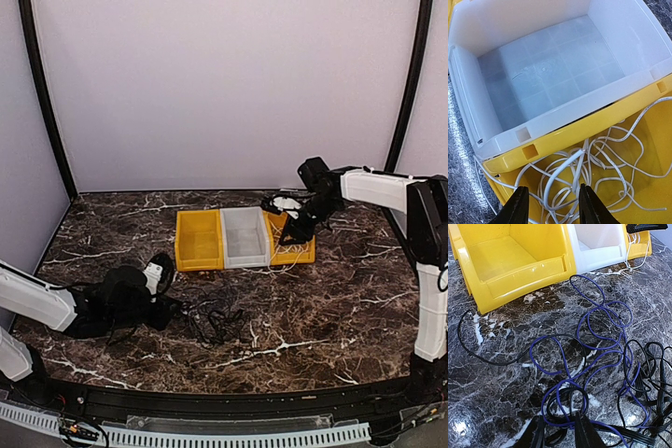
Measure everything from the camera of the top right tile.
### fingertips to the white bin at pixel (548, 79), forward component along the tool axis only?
100 millimetres.

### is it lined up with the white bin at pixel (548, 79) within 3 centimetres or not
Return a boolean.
False

